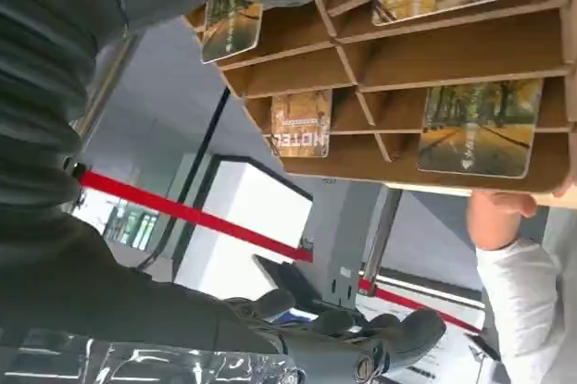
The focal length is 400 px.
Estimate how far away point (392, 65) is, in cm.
19.2
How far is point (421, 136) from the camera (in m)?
0.198
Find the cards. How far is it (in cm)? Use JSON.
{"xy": [481, 140], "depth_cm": 18.1}
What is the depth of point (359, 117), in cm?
22.3
